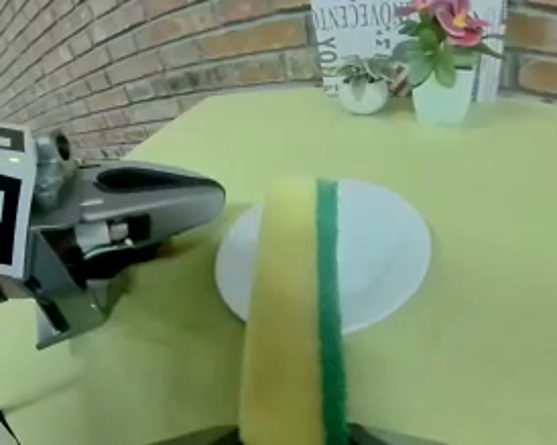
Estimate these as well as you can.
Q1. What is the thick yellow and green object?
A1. It is a sponge with a green scrubbing side.

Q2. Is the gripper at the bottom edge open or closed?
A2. Closed on an object

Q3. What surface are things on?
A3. A yellow-green tabletop

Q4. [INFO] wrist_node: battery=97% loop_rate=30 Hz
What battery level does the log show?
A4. 97%

Q5. Is the plate seen at column 385, row 248 nearer the camera than the spot at column 257, row 372 is? Return a boolean.
A5. false

Q6. Determine whether the spot at column 64, row 78 is located at a distance greater than 130cm from the camera. Return a boolean.
A6. false

Q7. Camera-to-spot at column 183, row 257 range?
A7. About 26.2cm from the camera.

